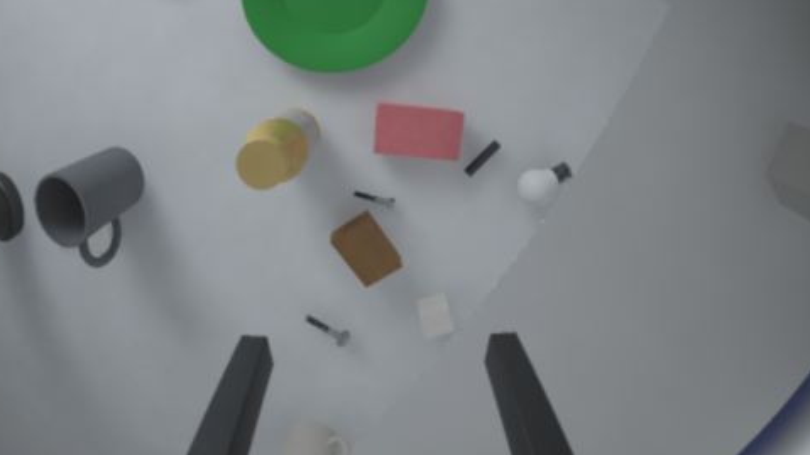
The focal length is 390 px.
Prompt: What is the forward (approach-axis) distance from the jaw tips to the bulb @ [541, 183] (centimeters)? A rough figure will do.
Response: About 22cm

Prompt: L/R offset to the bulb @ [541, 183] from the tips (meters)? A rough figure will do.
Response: Right by 0.14m

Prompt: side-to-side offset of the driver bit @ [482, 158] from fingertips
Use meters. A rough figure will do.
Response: Right by 0.09m

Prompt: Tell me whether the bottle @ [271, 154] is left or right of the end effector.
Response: Left

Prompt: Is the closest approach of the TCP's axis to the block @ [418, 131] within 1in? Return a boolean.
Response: False

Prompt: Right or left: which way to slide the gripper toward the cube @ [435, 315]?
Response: Right

